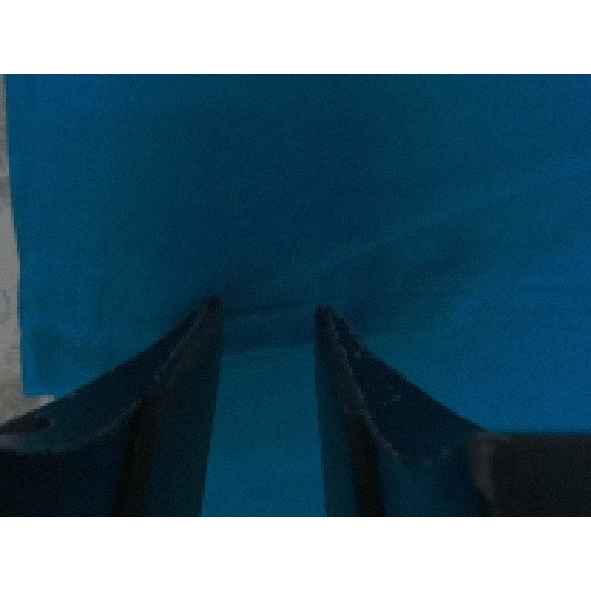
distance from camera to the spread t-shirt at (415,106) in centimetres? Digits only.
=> 14.2
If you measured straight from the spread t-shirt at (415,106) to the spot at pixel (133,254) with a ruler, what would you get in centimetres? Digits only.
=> 7.8
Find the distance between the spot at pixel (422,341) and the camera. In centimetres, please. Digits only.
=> 17.6
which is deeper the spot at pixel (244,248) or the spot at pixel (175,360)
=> spot at pixel (244,248)
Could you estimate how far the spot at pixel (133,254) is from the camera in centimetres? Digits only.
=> 14.6
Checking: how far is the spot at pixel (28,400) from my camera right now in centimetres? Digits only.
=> 16.2
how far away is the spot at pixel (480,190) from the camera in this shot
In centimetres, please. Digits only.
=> 15.5
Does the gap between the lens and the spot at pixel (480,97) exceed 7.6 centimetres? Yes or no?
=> Yes.
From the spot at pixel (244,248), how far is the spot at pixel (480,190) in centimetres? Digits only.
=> 6.4
